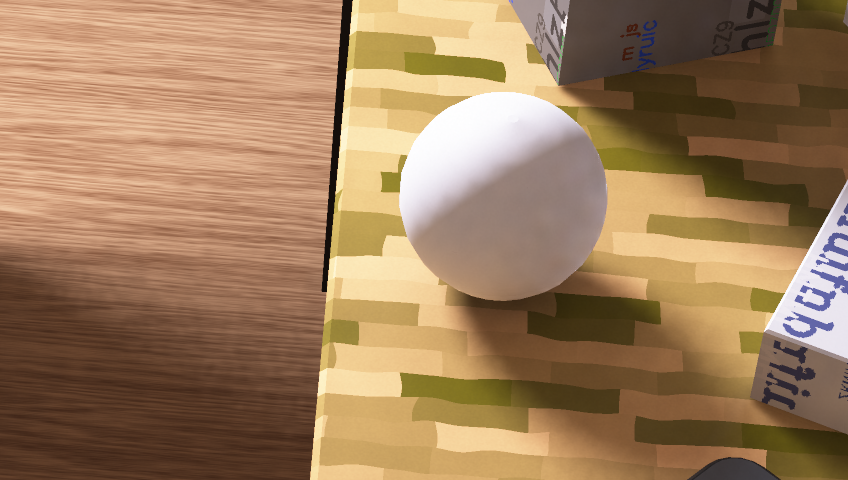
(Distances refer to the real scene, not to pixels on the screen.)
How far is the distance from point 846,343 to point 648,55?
5.70 inches

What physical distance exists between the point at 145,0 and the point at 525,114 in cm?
116.3

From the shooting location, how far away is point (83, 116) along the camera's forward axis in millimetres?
1918

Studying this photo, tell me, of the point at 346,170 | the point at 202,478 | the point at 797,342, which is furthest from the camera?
the point at 202,478

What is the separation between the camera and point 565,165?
2.803 ft

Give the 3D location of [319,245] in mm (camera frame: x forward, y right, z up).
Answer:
(1853, -60, -3)

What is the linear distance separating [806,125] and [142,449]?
0.836 m

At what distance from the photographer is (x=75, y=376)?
1765 mm

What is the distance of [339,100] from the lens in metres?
1.726

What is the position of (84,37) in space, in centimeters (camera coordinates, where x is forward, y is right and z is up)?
(197.0, -20.8, 12.4)

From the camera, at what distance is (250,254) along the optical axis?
1844mm

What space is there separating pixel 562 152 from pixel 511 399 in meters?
0.068

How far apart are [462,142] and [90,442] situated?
2.974 feet

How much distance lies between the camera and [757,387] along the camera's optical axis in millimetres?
863

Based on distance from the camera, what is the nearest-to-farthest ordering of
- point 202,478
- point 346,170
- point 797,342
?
point 797,342
point 346,170
point 202,478

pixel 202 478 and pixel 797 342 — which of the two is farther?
pixel 202 478

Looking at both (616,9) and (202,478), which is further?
(202,478)

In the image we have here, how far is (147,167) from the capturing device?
6.201 ft

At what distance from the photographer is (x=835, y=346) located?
84.6 centimetres

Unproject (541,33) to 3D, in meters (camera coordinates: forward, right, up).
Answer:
(0.958, 0.035, 0.062)

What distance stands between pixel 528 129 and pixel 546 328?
0.060 metres

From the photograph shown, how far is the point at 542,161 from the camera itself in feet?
2.793
